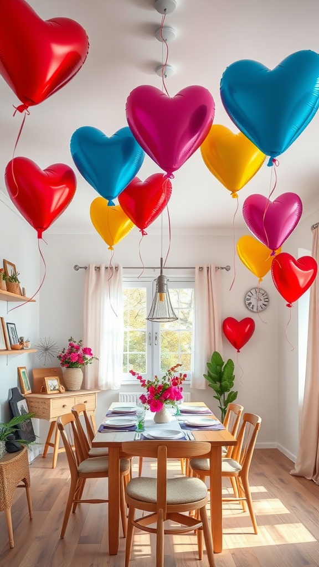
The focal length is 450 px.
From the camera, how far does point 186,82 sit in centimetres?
257

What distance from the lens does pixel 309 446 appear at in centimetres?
446

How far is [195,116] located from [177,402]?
8.12 ft

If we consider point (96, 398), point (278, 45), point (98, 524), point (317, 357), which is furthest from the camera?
point (96, 398)

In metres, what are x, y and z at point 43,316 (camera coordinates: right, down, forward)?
(-1.46, 0.41, 5.71)

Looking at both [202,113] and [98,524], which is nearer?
[202,113]

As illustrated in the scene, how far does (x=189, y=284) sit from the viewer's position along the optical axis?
588cm

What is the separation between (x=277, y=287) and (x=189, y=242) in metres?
2.54

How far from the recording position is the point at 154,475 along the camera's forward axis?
4477 millimetres

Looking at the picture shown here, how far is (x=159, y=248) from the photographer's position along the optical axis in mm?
5836

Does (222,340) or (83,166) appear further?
(222,340)

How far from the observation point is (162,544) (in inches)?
97.3

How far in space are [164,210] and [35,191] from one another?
261 cm

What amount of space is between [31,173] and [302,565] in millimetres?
2778

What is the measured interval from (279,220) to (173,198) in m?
1.84

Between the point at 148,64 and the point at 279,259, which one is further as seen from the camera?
the point at 279,259

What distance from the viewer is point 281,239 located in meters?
2.95

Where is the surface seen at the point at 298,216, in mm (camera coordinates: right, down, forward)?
(925, -447, 3010)

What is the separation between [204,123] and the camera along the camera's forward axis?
6.35 feet

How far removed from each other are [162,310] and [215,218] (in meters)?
1.98

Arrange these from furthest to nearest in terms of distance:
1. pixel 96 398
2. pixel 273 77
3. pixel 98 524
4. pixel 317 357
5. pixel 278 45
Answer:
pixel 96 398, pixel 317 357, pixel 98 524, pixel 278 45, pixel 273 77

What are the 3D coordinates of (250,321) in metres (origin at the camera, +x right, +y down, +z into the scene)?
(1.12, 0.47, 5.61)

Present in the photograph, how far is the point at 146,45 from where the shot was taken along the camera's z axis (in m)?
2.21
